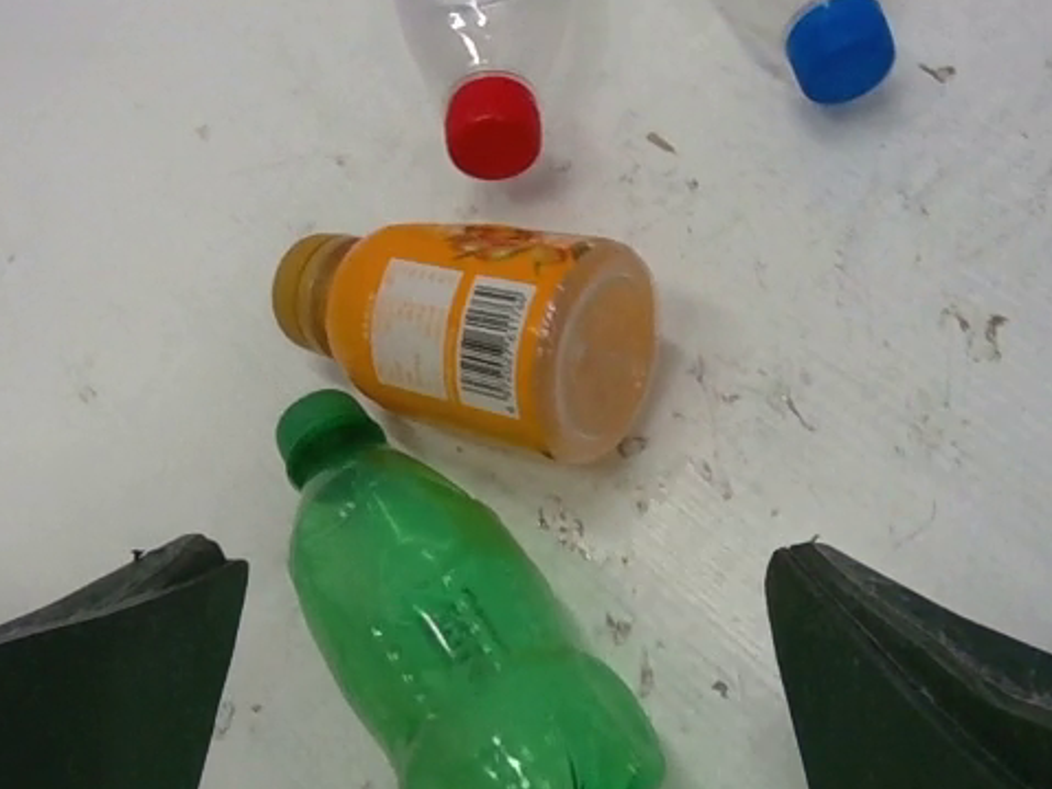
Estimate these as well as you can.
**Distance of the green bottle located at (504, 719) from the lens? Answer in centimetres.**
21.4 centimetres

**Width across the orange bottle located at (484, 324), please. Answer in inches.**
2.2 inches

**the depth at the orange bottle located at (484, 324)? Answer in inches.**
9.7 inches

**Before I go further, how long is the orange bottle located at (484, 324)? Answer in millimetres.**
122 millimetres

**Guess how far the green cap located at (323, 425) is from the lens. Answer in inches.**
11.3 inches

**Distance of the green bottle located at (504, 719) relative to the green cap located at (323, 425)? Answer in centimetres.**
11.4 centimetres

